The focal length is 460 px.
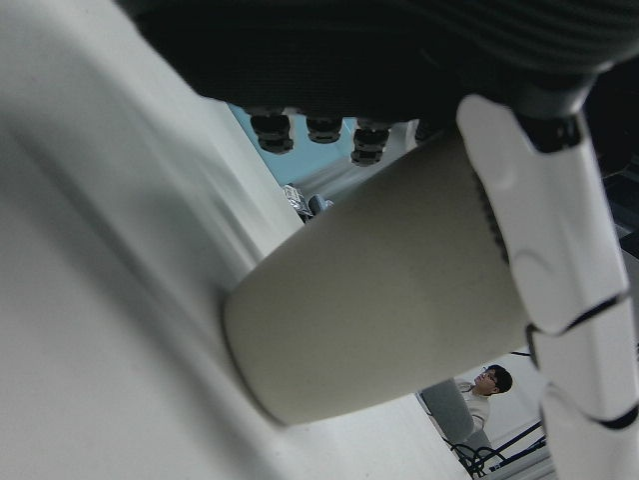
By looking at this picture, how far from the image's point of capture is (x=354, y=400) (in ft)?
0.42

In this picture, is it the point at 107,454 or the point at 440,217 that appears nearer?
the point at 107,454

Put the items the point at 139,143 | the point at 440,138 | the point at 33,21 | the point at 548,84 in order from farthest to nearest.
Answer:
the point at 139,143, the point at 33,21, the point at 440,138, the point at 548,84

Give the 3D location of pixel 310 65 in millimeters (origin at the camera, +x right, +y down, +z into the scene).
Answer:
(-2, -30, 82)

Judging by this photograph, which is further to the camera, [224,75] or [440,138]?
[440,138]

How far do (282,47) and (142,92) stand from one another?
0.16 metres

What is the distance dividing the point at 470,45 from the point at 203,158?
0.20 m

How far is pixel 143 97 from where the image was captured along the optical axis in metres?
0.21

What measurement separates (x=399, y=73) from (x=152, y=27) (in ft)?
0.14

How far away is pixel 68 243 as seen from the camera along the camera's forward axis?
0.10m

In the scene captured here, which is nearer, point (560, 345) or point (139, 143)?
point (560, 345)

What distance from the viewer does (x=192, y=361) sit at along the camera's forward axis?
0.415 feet

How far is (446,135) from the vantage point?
0.11 m

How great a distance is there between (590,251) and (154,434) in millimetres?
90

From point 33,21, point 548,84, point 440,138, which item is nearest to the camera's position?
point 548,84

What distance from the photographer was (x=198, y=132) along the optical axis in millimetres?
268

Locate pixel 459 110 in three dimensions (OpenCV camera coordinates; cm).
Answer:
(2.4, -2.2, 8.0)

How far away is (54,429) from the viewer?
75 mm

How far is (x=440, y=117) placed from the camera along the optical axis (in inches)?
3.71

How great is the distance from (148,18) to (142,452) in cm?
8.0

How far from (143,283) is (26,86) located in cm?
6.0

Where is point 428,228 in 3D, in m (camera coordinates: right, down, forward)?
(0.025, -0.002, 0.106)

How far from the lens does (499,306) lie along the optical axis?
105mm
